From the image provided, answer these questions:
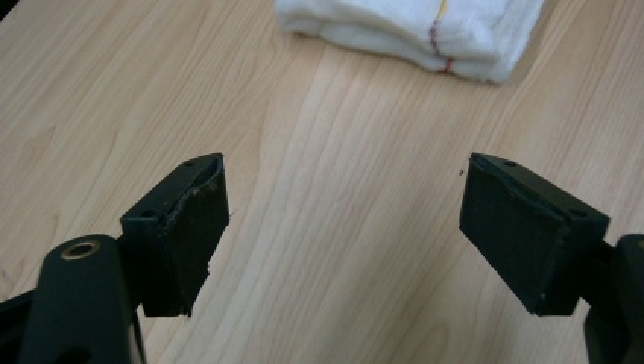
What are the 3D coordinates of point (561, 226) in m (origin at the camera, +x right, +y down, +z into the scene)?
(0.046, 0.009, 0.063)

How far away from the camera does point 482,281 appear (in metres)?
0.132

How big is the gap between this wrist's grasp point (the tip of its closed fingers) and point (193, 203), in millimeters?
52

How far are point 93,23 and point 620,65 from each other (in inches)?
14.43

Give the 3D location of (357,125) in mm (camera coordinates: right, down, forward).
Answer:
(19, -30, 173)

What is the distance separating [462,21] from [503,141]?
0.187 ft

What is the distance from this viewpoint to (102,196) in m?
0.206

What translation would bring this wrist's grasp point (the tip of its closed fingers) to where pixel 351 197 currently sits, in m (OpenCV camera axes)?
(0.004, 0.006, 0.049)

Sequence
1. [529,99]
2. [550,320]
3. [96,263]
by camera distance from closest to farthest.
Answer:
[96,263]
[550,320]
[529,99]

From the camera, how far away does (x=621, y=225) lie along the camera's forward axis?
126 mm

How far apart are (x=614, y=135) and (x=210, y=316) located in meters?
0.197

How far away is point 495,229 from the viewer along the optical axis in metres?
0.081

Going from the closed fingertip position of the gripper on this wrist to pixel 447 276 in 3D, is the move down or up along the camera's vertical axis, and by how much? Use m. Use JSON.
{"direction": "down", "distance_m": 0.037}

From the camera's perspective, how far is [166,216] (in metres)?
0.069

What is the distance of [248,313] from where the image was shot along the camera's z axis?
15.5cm

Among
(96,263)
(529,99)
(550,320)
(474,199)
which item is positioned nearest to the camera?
(96,263)

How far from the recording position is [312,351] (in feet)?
0.462

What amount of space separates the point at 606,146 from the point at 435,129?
0.227ft

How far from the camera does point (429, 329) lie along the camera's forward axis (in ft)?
0.432

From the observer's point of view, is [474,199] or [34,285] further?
[34,285]

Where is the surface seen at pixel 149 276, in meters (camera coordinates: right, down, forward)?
(-0.037, 0.020, 0.071)

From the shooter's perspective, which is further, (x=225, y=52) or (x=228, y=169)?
(x=225, y=52)

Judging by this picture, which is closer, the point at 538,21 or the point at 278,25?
the point at 538,21

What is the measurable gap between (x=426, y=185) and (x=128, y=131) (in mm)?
194

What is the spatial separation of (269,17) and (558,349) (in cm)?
23.4

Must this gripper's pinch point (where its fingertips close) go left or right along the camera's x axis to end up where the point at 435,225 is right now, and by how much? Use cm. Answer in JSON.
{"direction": "right", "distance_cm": 4.0}

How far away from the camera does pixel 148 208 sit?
0.233ft
